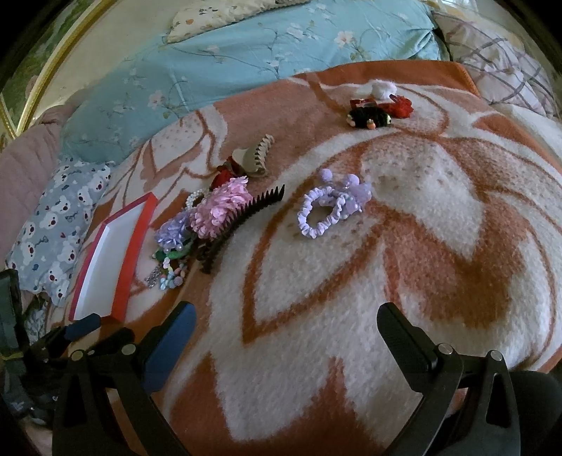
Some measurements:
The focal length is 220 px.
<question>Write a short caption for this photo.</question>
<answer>Hair accessories on a patterned blanket</answer>
<question>How far back from the lens is the empty red-rimmed white box at [116, 253]? Round it.</question>
<answer>36 centimeters</answer>
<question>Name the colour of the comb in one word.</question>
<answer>Black</answer>
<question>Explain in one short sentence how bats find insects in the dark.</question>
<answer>Many bats make high-pitched calls and listen for the echoes that bounce off insects.</answer>
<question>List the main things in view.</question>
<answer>Comb, scrunchies, hair clips, tray, blanket, pillows, gripper</answer>
